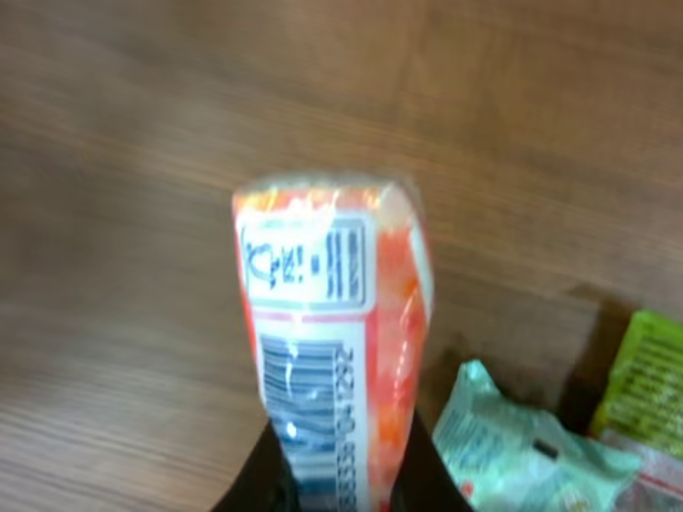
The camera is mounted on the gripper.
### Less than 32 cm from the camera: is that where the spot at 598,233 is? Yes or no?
Yes

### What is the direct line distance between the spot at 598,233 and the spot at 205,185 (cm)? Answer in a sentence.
Measured point to point, the spot at 598,233 and the spot at 205,185 are 17.0 cm apart.

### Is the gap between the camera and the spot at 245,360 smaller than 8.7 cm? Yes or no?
No

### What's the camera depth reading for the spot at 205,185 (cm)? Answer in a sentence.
Relative to the camera, the spot at 205,185 sits at a depth of 19.7 cm.

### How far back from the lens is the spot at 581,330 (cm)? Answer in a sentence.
The distance between the lens and the spot at 581,330 is 20.4 cm.

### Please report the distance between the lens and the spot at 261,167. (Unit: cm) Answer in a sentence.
The camera is separated from the spot at 261,167 by 19.5 cm.

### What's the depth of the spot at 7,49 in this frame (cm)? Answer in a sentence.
The scene depth at the spot at 7,49 is 19.0 cm.

